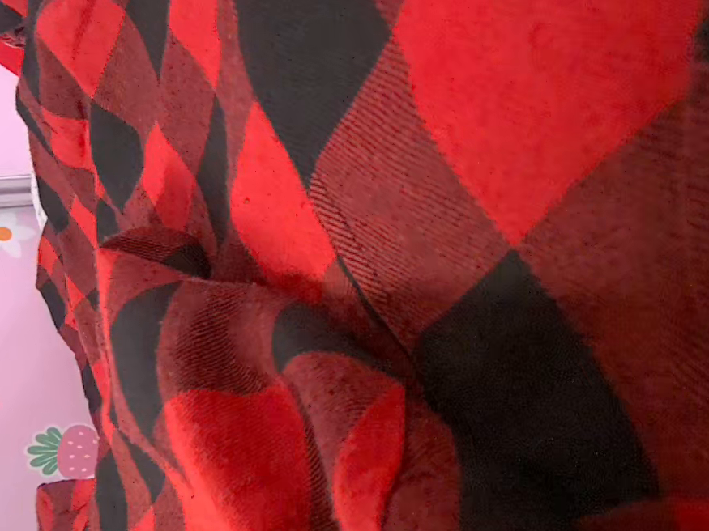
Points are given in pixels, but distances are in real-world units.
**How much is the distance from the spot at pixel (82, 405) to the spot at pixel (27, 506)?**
12.5 cm

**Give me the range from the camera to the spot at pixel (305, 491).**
10.5 cm

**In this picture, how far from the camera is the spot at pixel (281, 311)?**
12.5 cm

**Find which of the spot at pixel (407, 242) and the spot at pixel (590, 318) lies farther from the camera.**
the spot at pixel (407, 242)

